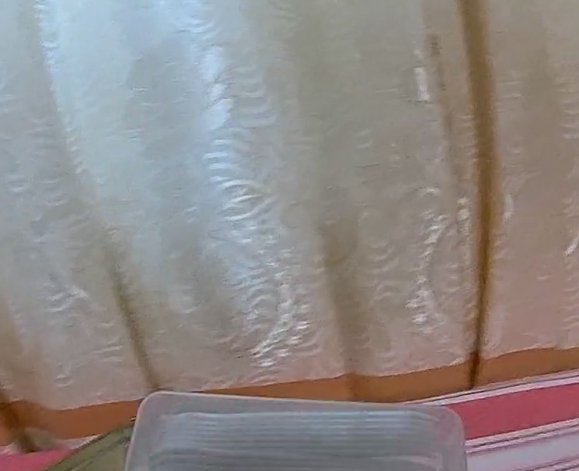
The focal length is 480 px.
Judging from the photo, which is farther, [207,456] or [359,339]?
[359,339]

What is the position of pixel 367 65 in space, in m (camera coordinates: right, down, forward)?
(0.054, -0.125, 0.327)

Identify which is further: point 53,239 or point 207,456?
point 53,239

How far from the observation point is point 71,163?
32.3 cm

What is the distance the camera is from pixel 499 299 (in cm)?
35.8

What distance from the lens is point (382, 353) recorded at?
372 millimetres

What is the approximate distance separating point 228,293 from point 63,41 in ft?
0.764

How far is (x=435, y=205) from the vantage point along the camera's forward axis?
34.2 cm

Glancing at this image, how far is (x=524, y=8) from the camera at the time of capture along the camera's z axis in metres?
0.300

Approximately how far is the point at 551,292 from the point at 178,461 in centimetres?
36.8

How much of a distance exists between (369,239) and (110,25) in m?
0.251

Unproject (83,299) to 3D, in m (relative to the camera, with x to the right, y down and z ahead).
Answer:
(-0.152, 0.041, 0.329)

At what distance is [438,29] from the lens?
12.31 inches

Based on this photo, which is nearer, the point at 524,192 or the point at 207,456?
the point at 207,456

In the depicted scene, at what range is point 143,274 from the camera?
0.358 m

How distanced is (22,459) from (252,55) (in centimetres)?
37.7

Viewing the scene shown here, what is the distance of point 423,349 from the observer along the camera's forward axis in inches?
14.58

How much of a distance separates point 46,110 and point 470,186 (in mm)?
312

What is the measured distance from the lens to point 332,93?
1.117ft

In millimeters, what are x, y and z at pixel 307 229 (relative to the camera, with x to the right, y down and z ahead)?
(13, -5, 339)

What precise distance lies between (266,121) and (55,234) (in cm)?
16.6
